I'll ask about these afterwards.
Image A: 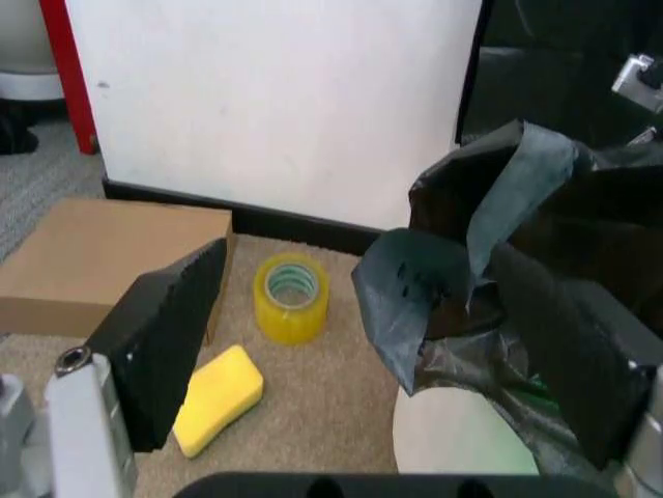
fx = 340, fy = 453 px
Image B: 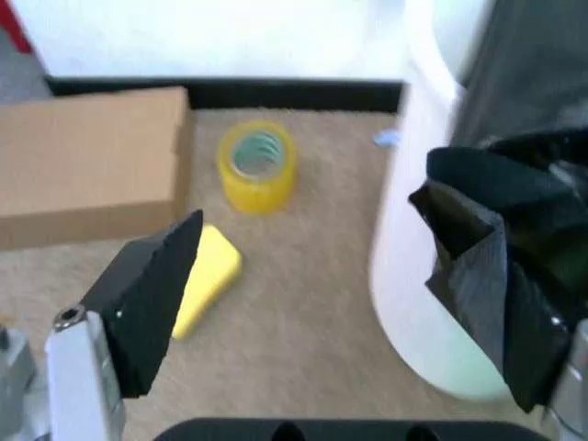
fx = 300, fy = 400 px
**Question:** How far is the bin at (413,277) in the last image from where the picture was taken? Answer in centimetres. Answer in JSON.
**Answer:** {"result_cm": 29.5}

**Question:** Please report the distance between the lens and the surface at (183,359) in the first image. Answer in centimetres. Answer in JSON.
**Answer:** {"result_cm": 9.5}

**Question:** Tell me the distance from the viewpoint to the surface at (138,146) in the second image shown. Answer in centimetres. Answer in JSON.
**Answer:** {"result_cm": 44.5}

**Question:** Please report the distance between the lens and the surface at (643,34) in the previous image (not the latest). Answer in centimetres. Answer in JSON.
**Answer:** {"result_cm": 43.0}

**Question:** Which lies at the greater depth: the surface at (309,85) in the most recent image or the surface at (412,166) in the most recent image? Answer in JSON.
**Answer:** {"result": "surface at (309,85) in the most recent image"}

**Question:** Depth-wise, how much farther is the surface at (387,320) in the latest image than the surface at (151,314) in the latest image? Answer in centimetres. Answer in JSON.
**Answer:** {"result_cm": 27.9}

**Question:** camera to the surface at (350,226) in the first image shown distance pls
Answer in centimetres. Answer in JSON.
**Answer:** {"result_cm": 64.6}

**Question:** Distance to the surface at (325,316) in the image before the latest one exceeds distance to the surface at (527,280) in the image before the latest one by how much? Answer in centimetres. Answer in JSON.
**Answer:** {"result_cm": 45.2}

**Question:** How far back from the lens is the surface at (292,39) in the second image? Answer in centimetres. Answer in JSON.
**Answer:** {"result_cm": 50.1}

